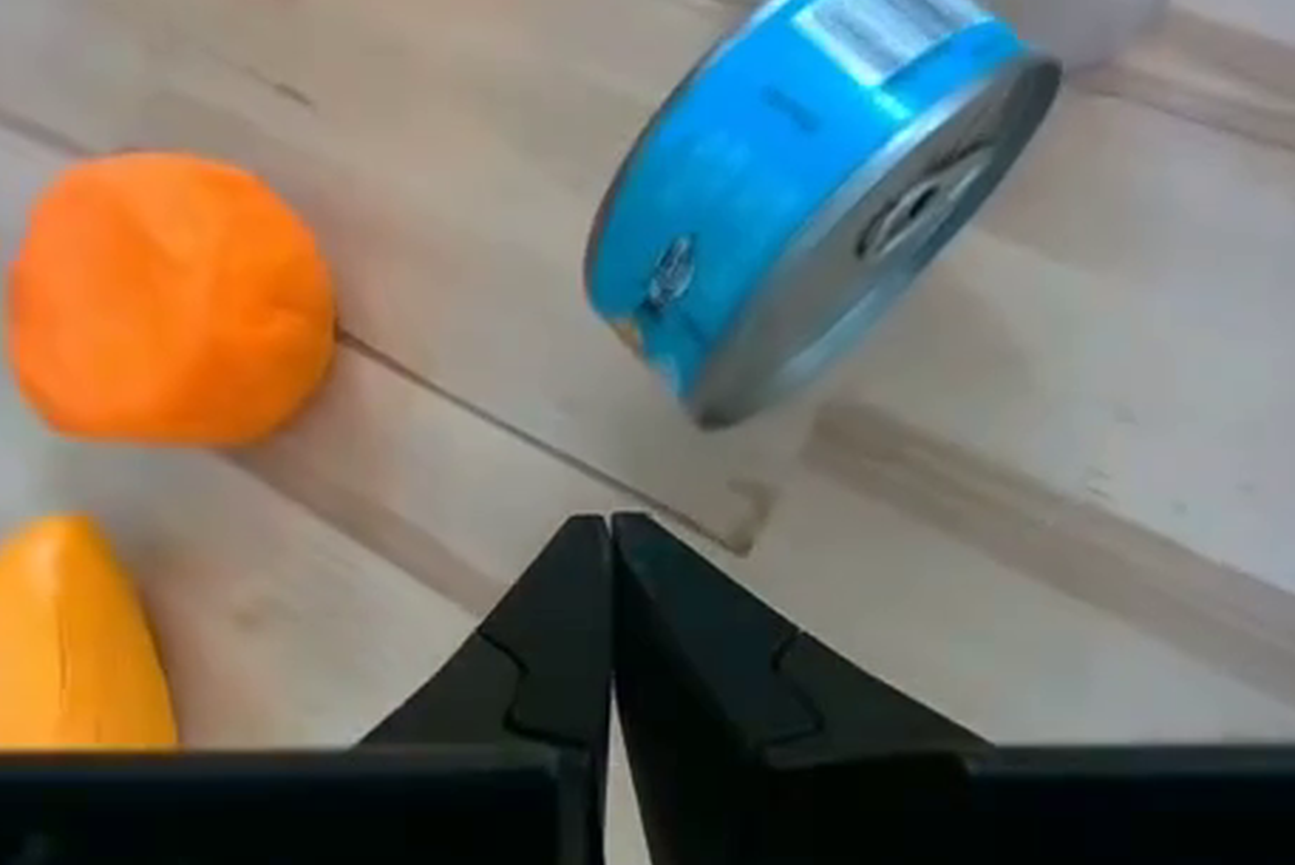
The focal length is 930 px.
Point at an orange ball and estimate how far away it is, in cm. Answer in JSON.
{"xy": [174, 285], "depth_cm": 20.0}
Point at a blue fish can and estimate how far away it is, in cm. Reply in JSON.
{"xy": [834, 140], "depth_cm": 13.0}
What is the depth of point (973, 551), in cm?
19.4
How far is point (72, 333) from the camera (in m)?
0.21
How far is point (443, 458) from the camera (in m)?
0.23
